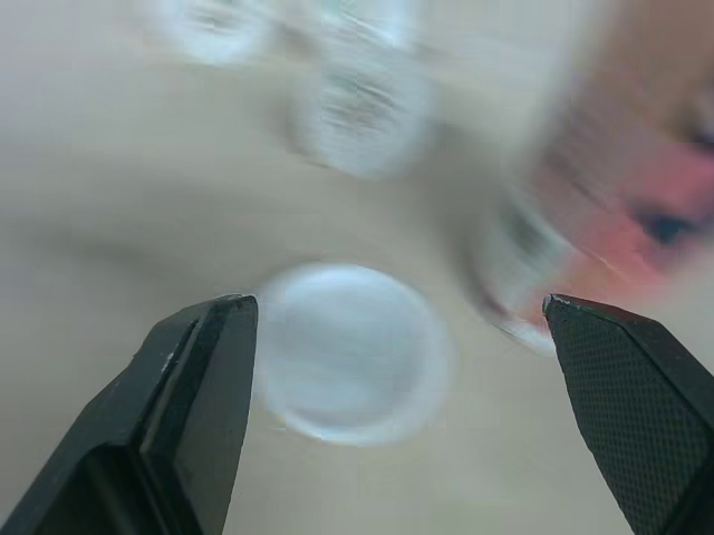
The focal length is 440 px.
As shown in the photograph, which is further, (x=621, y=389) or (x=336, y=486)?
(x=336, y=486)

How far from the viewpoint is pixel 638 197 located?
0.344 ft

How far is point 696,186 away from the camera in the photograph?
0.097 meters

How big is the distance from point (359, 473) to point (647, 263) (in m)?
0.099

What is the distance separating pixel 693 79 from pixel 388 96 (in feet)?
0.476

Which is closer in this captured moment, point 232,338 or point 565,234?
point 232,338

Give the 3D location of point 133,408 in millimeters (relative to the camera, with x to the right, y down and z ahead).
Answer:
(-30, 19, 58)

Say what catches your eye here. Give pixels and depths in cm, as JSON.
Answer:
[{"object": "tube", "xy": [602, 222], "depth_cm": 11.4}, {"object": "lid", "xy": [350, 350], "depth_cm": 14.5}]

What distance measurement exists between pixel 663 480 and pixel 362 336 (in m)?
0.096

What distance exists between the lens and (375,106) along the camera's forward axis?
20.8cm

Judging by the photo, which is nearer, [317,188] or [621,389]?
[621,389]

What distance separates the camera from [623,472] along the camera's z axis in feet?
0.236

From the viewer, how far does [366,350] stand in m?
0.145

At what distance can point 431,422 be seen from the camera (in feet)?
0.435

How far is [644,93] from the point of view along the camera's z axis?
3.66 inches

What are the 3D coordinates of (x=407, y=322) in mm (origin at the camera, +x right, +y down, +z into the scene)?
(17, 19, 152)

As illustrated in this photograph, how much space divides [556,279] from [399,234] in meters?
0.066

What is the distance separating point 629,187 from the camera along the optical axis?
0.104m
